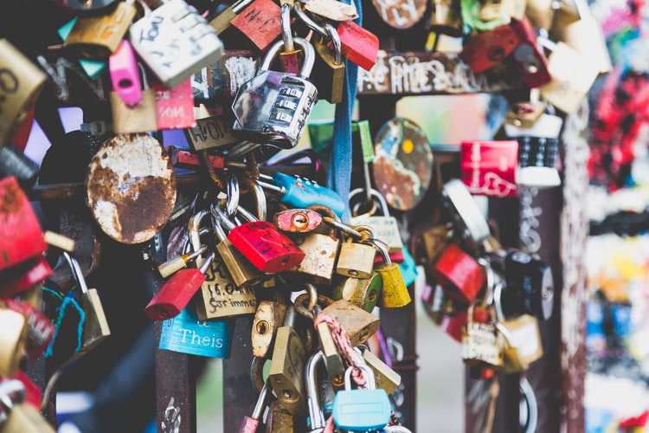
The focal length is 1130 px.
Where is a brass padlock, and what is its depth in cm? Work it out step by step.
Position in the image: (289, 366)
Opposite edges: (289, 306), (292, 414)
Size in the image = √((292 − 289)² + (414 − 306)²) = 108 px
Actual size ≈ 6.7 cm
Distance from the camera = focal length × actual size ÷ size in the image = 1130 × 6.7 ÷ 108 = 70.1 cm
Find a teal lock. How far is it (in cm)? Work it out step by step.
Position in the image: (303, 192)
Opposite edges: (260, 177), (344, 205)
Size in the image = √((344 − 260)² + (205 − 177)²) = 89 px
Actual size ≈ 6.0 cm
Distance from the camera = focal length × actual size ÷ size in the image = 1130 × 6.0 ÷ 89 = 76.2 cm
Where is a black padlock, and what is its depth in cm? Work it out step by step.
Position in the image: (527, 286)
Opposite edges: (517, 250), (537, 318)
Size in the image = √((537 − 517)² + (318 − 250)²) = 71 px
Actual size ≈ 5.6 cm
Distance from the camera = focal length × actual size ÷ size in the image = 1130 × 5.6 ÷ 71 = 89.1 cm
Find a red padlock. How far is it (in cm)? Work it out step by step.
Position in the image: (262, 243)
Opposite edges: (212, 210), (298, 264)
Size in the image = √((298 − 212)² + (264 − 210)²) = 102 px
Actual size ≈ 6.4 cm
Distance from the camera = focal length × actual size ÷ size in the image = 1130 × 6.4 ÷ 102 = 70.9 cm
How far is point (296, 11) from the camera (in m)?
0.73
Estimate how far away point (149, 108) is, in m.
0.67
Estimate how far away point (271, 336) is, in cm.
72.0
